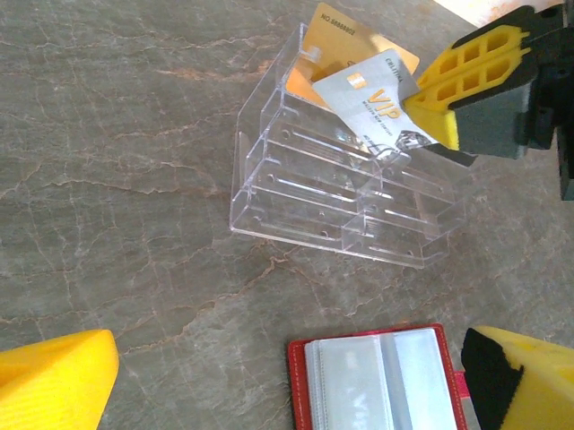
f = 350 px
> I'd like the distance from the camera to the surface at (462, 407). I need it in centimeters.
29.1 cm
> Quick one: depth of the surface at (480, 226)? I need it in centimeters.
41.3 cm
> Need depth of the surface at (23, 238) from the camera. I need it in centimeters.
18.7 cm
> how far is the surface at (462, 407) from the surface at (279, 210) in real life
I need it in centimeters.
22.4 cm
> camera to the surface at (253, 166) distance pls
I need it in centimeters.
23.8 cm
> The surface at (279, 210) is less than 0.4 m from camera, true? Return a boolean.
true
